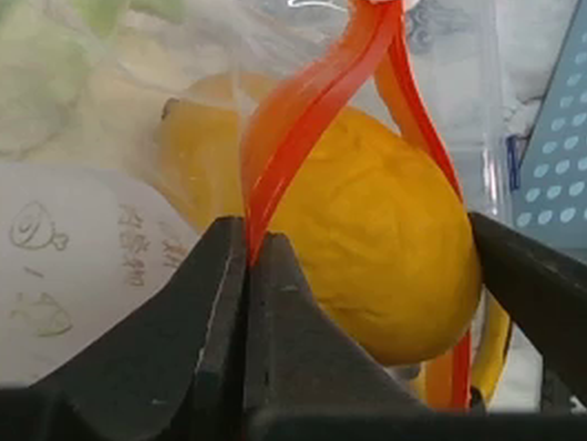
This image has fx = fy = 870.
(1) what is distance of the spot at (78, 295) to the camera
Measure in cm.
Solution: 20.9 cm.
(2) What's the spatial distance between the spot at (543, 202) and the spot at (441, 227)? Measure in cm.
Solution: 26.8 cm.
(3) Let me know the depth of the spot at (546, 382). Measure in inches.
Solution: 19.0 in.
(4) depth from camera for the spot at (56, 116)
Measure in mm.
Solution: 225 mm.
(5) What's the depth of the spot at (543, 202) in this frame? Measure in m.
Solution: 0.447 m.
